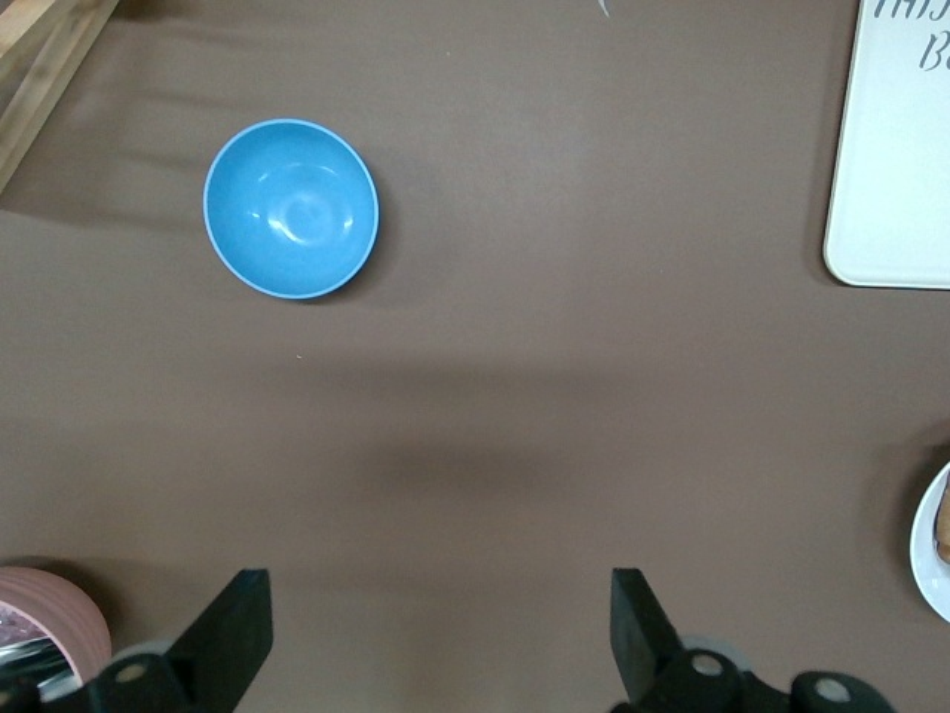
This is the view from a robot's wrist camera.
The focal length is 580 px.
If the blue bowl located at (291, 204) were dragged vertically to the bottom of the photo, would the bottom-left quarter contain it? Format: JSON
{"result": "yes"}
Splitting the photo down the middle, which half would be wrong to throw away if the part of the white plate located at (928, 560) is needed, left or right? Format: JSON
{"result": "right"}
